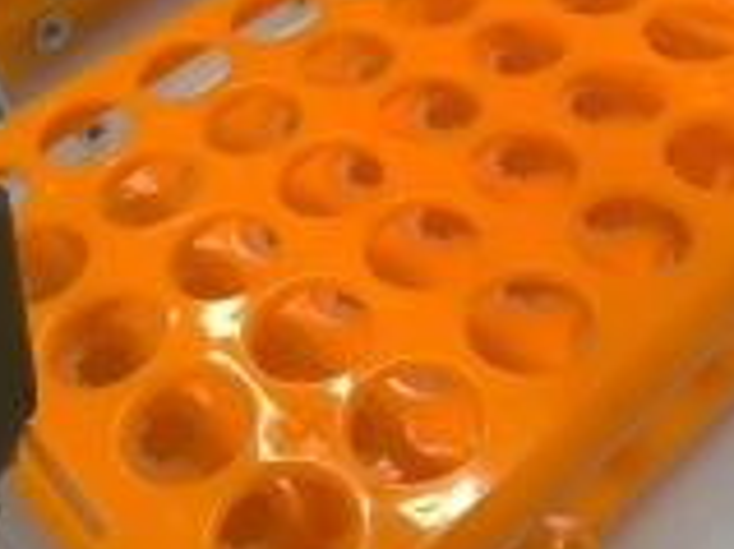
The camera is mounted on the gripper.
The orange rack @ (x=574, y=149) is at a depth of 16 cm.
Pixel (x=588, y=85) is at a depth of 18 cm.
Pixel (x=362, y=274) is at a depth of 15 cm.
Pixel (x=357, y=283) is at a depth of 15 cm.
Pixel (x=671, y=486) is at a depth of 18 cm.
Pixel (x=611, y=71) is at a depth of 18 cm.
